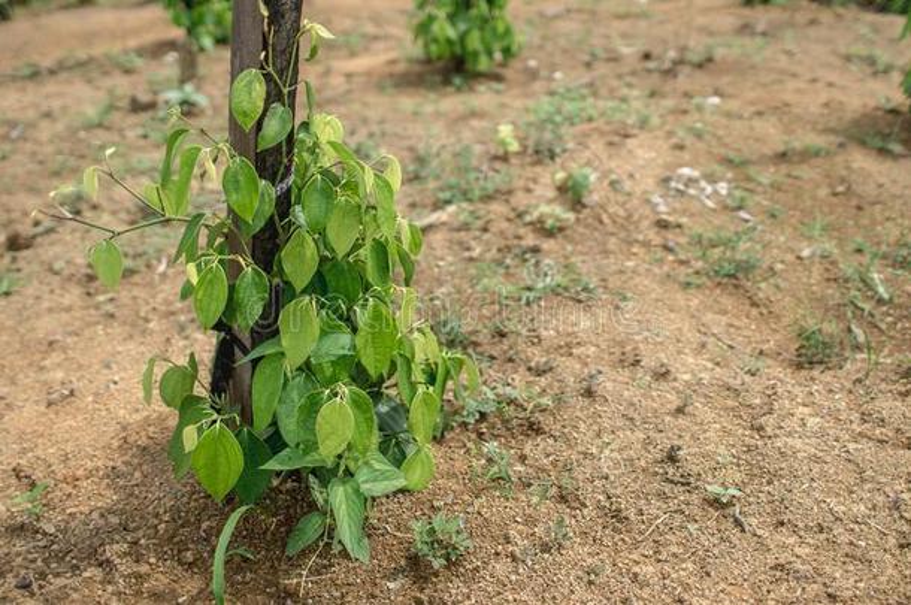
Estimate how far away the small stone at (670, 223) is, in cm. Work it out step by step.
Opposite edges: (654, 222), (683, 222)
Real size ≈ 11.3 cm
Apparent size = 683 - 654 = 29 px
Focal length ≈ 860 px
Distance from the camera = focal length × real size / apparent size = 860 × 11.3 / 29 = 335.1 cm
